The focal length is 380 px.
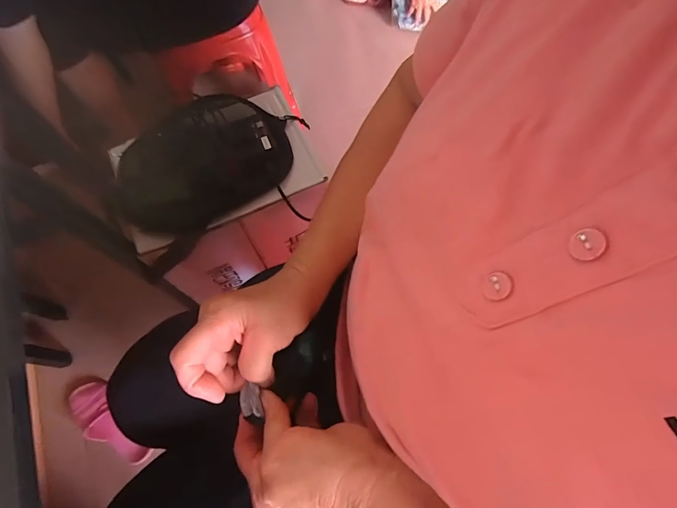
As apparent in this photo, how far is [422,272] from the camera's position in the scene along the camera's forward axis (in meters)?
0.215

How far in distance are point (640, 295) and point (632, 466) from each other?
57 millimetres

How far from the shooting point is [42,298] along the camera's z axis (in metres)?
0.992

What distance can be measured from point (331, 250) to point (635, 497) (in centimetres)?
24.5

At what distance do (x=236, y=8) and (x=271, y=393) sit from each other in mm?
887

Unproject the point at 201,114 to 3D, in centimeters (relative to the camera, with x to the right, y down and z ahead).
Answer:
(-23.0, -23.5, 63.6)

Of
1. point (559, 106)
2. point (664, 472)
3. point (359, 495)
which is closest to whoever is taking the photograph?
point (664, 472)

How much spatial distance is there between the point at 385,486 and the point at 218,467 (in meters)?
0.266

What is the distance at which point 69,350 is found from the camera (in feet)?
3.187

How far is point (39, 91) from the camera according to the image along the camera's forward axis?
85.0 cm

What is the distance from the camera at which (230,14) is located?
2.857ft

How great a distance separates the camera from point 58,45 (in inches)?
33.77

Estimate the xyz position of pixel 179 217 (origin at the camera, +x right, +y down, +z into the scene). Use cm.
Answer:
(-25.4, -5.9, 60.6)

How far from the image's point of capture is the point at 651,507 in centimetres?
12.2

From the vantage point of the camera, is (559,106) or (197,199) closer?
(559,106)

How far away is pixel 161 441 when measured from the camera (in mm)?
437

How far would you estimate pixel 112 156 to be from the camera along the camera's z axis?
644 mm

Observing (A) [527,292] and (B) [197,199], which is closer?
(A) [527,292]

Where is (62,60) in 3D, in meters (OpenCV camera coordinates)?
(-0.651, -0.456, 0.893)

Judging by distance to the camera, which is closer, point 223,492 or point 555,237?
point 555,237

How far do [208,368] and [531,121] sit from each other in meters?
0.270

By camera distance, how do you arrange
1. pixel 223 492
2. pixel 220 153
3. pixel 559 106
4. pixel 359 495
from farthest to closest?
pixel 220 153 → pixel 223 492 → pixel 359 495 → pixel 559 106

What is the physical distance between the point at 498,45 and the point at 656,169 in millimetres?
95
